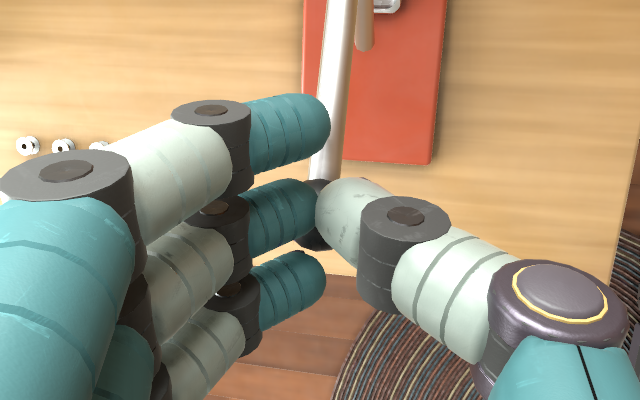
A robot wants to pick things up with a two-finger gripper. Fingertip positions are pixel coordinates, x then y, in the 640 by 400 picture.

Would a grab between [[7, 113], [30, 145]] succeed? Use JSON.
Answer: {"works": false, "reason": "finger_hits_object"}

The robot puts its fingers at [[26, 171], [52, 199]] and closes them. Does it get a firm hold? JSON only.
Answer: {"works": false, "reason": "misses"}

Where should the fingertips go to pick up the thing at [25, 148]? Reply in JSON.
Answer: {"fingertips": [[24, 126], [35, 163]]}

